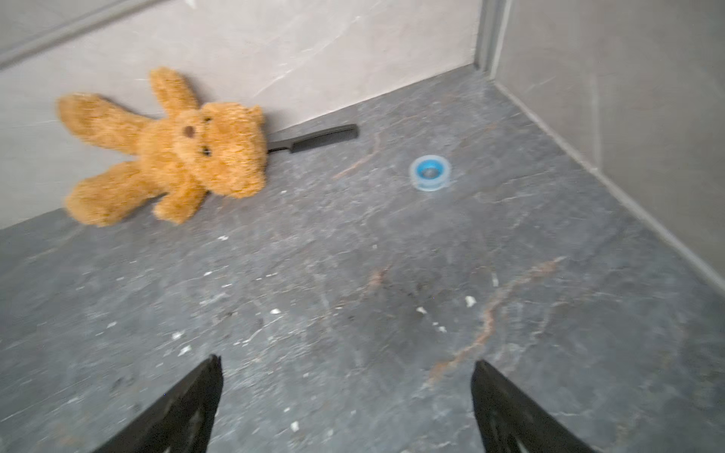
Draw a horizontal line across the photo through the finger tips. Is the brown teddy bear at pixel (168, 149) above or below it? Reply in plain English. The brown teddy bear at pixel (168, 149) appears above the finger tips in the photo.
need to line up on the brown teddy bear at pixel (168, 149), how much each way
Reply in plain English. Aiming the tool tip at the brown teddy bear at pixel (168, 149) without moving forward requires 28.2 cm to the left and 1.3 cm up.
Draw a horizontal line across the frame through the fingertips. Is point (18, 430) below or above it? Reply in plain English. Point (18, 430) appears below the fingertips in the frame.
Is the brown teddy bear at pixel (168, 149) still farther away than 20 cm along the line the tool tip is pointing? Yep.
